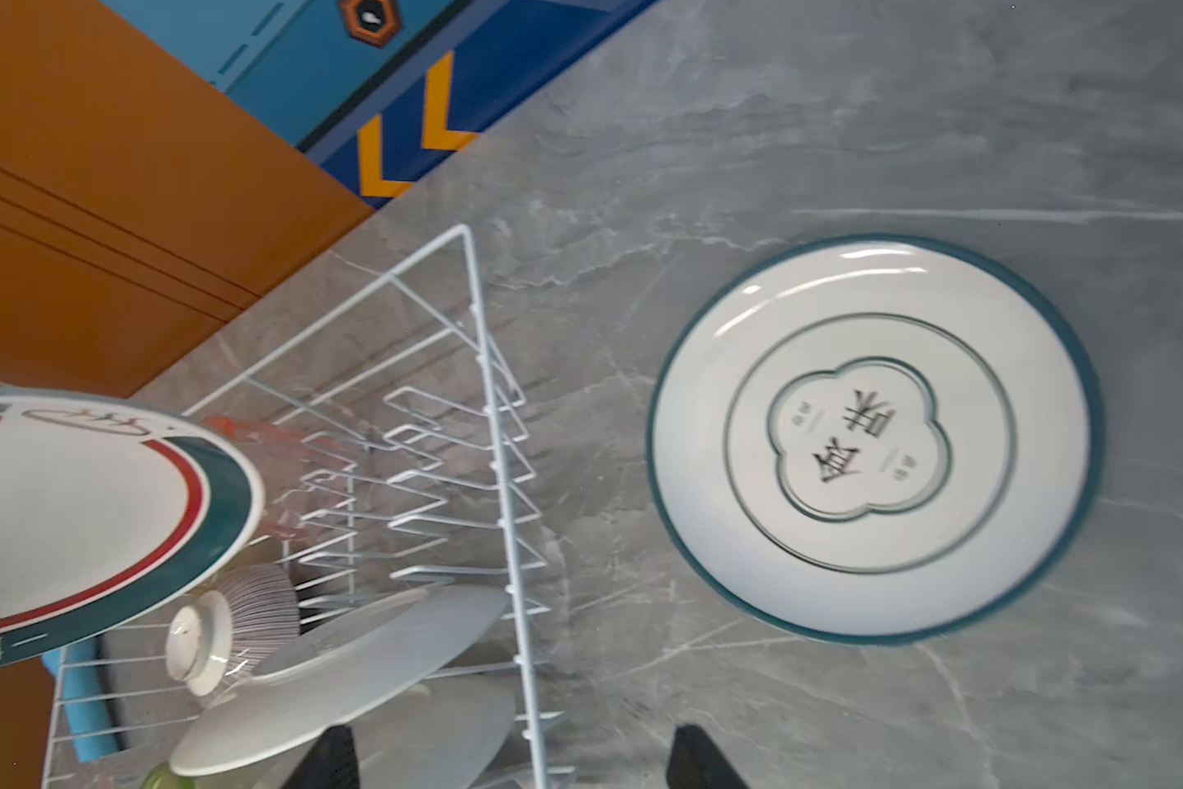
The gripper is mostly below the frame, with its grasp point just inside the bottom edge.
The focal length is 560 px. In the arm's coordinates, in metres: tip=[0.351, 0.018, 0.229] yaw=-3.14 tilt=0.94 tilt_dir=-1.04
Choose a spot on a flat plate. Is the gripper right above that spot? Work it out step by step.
Flat plate: pixel (872, 438)
Going straight down, the gripper lands at: (771, 668)
Offset right in the image ~ 0.058 m
Offset up in the image ~ 0.096 m
Image right, in the arm's axes = (cos(yaw), sin(yaw)) = (cos(-3.14), sin(-3.14)) = (-1.000, -0.002)
Image up, in the arm's axes = (-sin(yaw), cos(yaw)) = (0.002, -1.000)
Move = offset right * image right + offset up * image up = 0.058 * (-1.000, -0.002) + 0.096 * (0.002, -1.000) = (-0.058, -0.096) m
Goal = tip + move = (0.351, 0.018) + (-0.058, -0.096) = (0.293, -0.078) m
Length of the move = sqrt((-0.058)**2 + (-0.096)**2) = 0.112 m
Lined up (within 0.02 m)? 0.112 >= 0.02, so no
